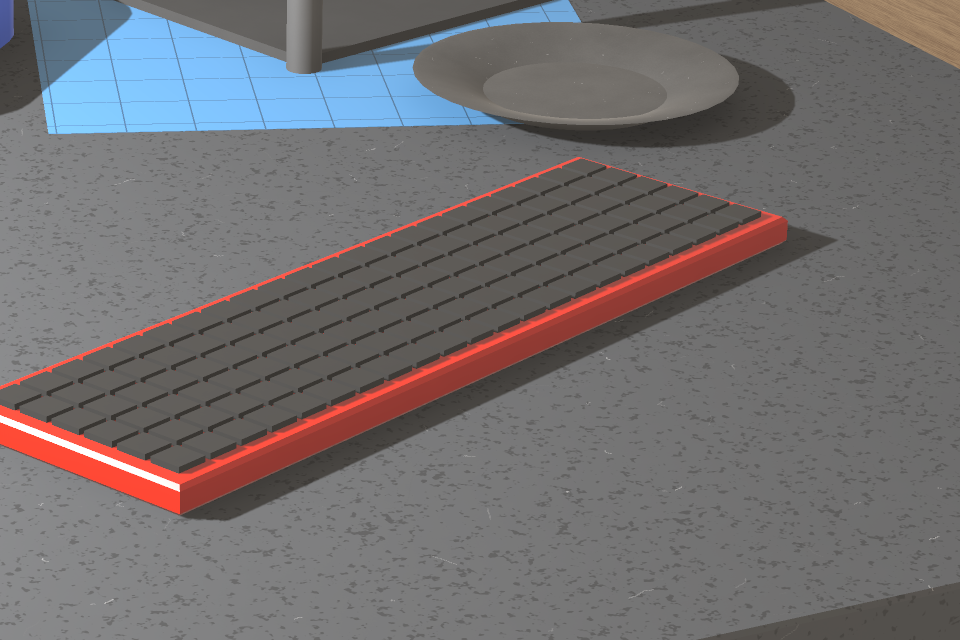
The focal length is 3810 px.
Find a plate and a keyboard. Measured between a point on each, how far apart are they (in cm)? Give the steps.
Plate: at (575, 74), depth ≈ 208.9 cm
Keyboard: at (371, 332), depth ≈ 170.1 cm
Difference across the image ≈ 17.3 cm
Depth difference = 208.9 − 170.1 = 38.8 cm
Total distance = √(difference across the image² + depth difference²) = √(17.3² + 38.8²) = 42.5 cm
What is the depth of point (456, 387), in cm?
168.1
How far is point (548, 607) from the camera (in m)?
1.487
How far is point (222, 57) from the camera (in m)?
2.110
